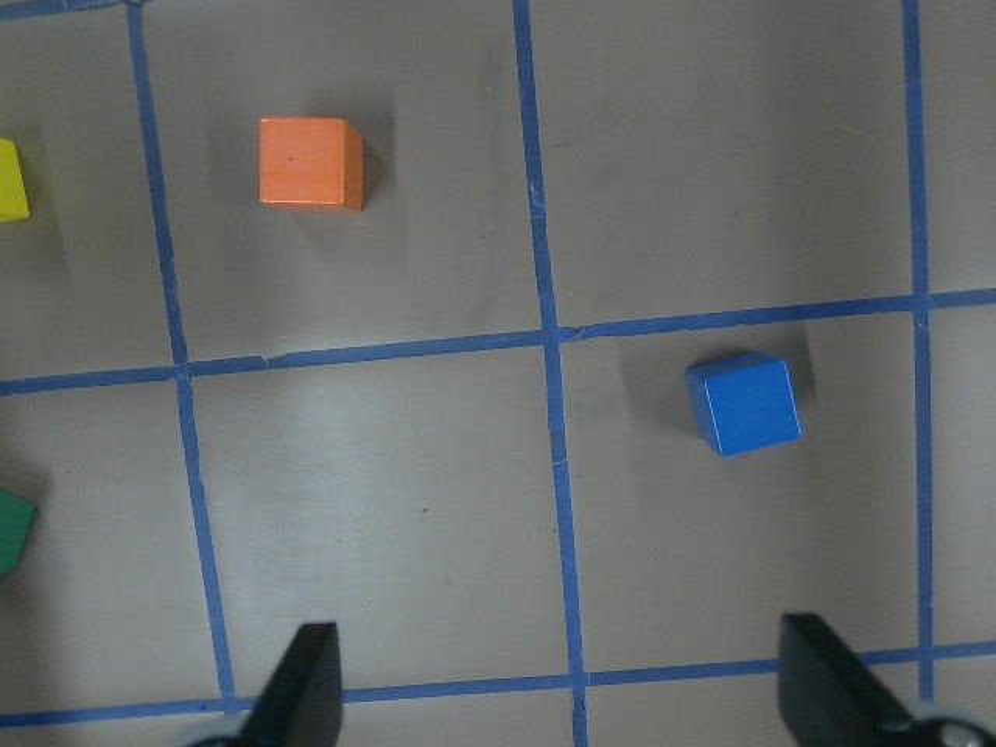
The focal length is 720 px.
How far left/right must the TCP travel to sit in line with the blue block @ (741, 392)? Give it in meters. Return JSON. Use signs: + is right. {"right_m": 0.128}
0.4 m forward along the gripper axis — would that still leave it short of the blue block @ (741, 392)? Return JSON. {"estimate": false}
